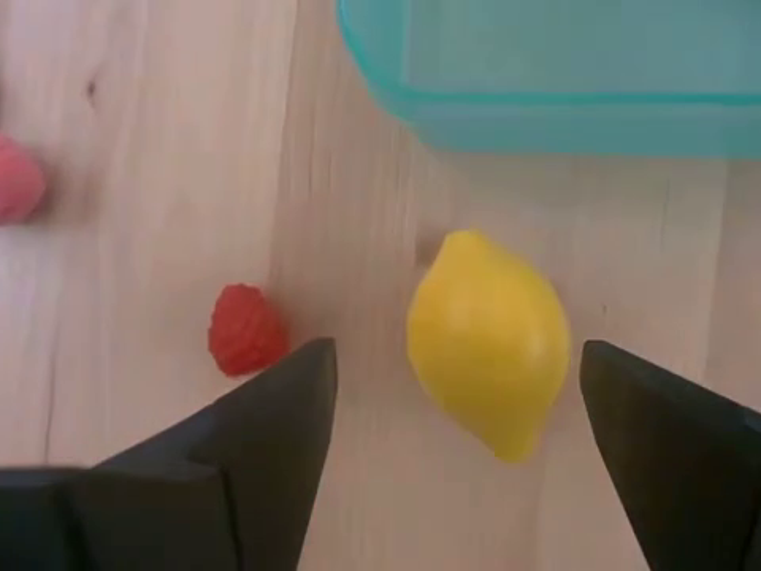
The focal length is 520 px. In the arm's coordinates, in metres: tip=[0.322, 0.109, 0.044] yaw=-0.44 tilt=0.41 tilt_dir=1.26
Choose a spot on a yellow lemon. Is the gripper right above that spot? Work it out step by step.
Yellow lemon: pixel (489, 341)
Spot straight below the gripper: (464, 361)
Error right in the image ≈ 0.005 m
Error up in the image ≈ 0.005 m
Image right, in the arm's axes = (cos(yaw), sin(yaw)) = (cos(-0.44), sin(-0.44)) = (0.905, -0.426)
Image up, in the arm's axes = (-sin(yaw), cos(yaw)) = (0.426, 0.905)
Move = error right × image right + error up × image up = 0.005 × (0.905, -0.426) + 0.005 × (0.426, 0.905) = (0.007, 0.002) m
Target = tip + move = (0.322, 0.109) + (0.007, 0.002) = (0.329, 0.111) m
Length of the move = √(0.007² + 0.002²) = 0.007 m
Lined up (within 0.02 m)? 0.007 < 0.02, so yes
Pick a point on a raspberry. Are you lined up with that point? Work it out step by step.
Raspberry: pixel (248, 329)
Spot straight below the gripper: (464, 361)
Error right in the image ≈ -0.062 m
Error up in the image ≈ 0.007 m
Image right, in the arm's axes = (cos(yaw), sin(yaw)) = (cos(-0.44), sin(-0.44)) = (0.905, -0.426)
Image up, in the arm's axes = (-sin(yaw), cos(yaw)) = (0.426, 0.905)
Move = error right × image right + error up × image up = -0.062 × (0.905, -0.426) + 0.007 × (0.426, 0.905) = (-0.053, 0.033) m
Target = tip + move = (0.322, 0.109) + (-0.053, 0.033) = (0.269, 0.142) m
Length of the move = √((-0.053)² + 0.033²) = 0.062 m
Lined up (within 0.02 m)? 0.062 ≥ 0.02, so no
